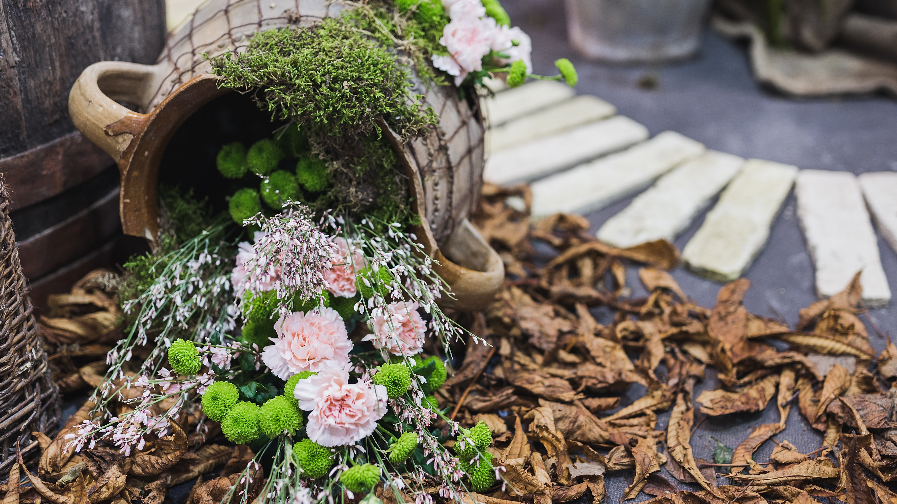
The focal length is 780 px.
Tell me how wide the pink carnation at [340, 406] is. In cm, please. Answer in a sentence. The breadth of the pink carnation at [340, 406] is about 6.2 centimeters.
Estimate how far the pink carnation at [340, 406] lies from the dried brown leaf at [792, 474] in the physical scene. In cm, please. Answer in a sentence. The straight-line distance between the dried brown leaf at [792, 474] and the pink carnation at [340, 406] is 35.1 centimeters.
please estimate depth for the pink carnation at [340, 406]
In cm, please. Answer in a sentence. The pink carnation at [340, 406] appears at a camera distance of 52.7 centimeters.
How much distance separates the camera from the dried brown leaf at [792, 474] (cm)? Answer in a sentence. The z-distance from the camera to the dried brown leaf at [792, 474] is 60.2 centimeters.
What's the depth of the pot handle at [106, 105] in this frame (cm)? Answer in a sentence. The distance between the lens and the pot handle at [106, 105] is 59.6 centimeters.
